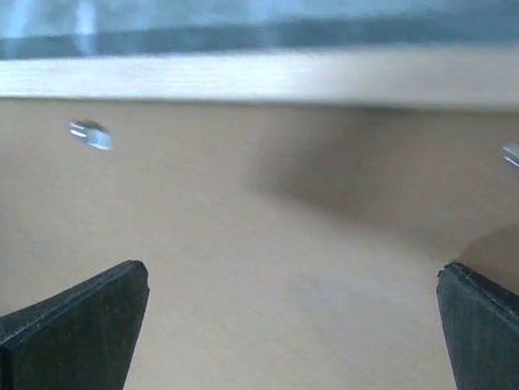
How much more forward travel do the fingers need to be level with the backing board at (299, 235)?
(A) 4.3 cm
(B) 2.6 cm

(B) 2.6 cm

